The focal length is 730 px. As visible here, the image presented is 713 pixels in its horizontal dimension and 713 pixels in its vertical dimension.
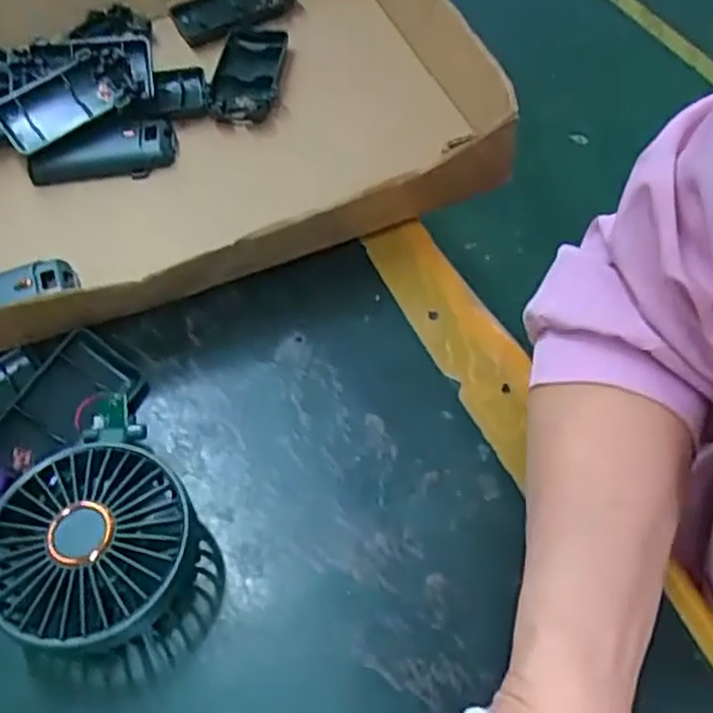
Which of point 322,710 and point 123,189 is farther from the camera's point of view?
point 123,189

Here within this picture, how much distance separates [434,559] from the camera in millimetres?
340

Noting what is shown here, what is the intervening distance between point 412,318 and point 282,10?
0.296 m

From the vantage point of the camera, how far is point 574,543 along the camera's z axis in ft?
0.927

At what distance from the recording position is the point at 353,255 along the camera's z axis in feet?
1.441

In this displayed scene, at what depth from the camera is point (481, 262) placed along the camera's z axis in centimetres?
129.7

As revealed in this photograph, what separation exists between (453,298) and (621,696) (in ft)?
0.744

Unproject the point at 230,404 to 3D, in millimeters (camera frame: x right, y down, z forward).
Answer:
(-67, 26, 391)

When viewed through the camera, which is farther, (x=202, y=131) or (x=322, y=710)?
(x=202, y=131)

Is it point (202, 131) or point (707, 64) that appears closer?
point (202, 131)

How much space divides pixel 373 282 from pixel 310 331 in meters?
0.049

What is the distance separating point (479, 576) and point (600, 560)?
0.239ft

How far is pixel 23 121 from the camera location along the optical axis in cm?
48.6

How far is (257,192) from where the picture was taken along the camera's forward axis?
50.7cm

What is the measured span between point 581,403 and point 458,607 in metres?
0.106

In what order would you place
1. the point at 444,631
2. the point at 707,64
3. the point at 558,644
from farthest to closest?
the point at 707,64, the point at 444,631, the point at 558,644

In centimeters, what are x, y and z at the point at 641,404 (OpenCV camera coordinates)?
(12.1, 2.0, 30.9)

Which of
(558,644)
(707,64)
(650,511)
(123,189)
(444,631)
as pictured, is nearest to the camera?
(558,644)

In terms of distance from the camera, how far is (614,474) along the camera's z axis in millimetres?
297

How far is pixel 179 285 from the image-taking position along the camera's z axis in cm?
39.1

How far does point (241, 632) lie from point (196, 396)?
12.6 cm

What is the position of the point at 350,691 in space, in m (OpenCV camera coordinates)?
(-0.003, 0.142, 0.312)

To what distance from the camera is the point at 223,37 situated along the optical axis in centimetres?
54.4
